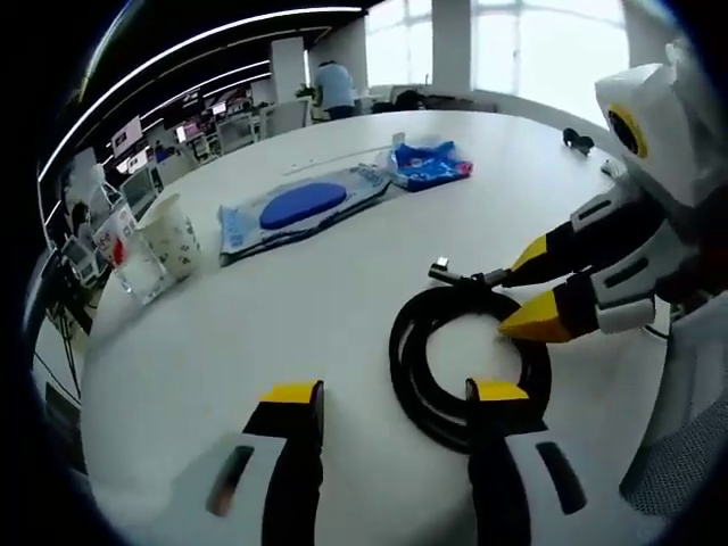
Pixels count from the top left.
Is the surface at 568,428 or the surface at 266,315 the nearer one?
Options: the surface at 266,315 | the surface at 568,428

the surface at 568,428

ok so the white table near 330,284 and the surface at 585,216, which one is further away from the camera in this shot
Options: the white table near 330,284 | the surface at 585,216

the white table near 330,284

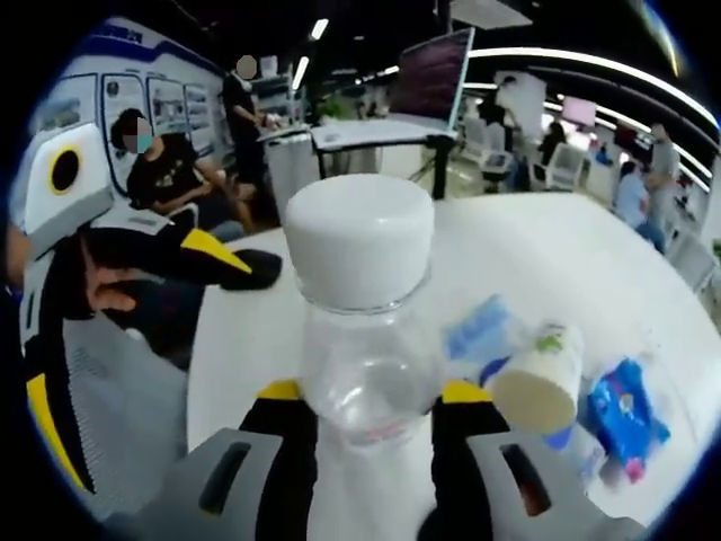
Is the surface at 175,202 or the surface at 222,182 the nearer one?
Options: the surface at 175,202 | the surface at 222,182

the surface at 175,202

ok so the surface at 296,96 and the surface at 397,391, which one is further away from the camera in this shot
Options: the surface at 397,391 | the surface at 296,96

the surface at 296,96

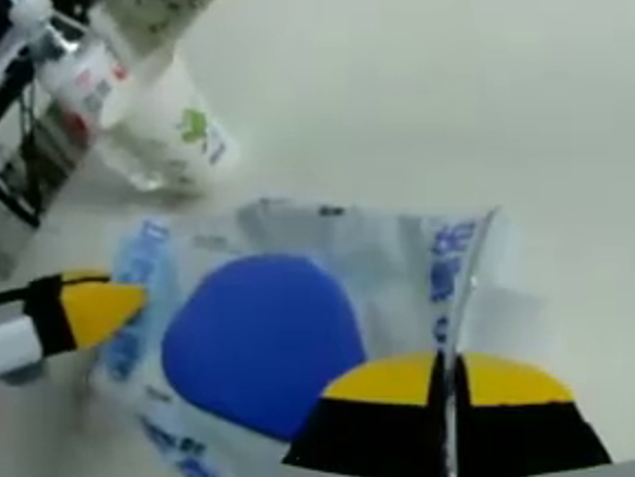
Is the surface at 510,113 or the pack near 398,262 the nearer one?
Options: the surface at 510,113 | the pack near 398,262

the pack near 398,262

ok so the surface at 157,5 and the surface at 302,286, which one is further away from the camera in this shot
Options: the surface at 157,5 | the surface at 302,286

the surface at 157,5

